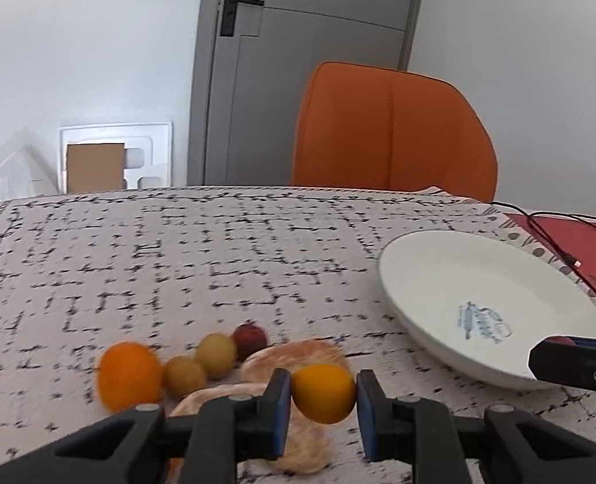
is the surface at (x=544, y=318) nearer to camera compared to the orange fruit located at (x=323, y=392)
(Y/N) N
Report the depth value at the surface at (x=149, y=271). Measure in metres. about 0.35 m
Who's farther from the camera here, the surface at (x=344, y=46) or the surface at (x=172, y=243)? the surface at (x=344, y=46)
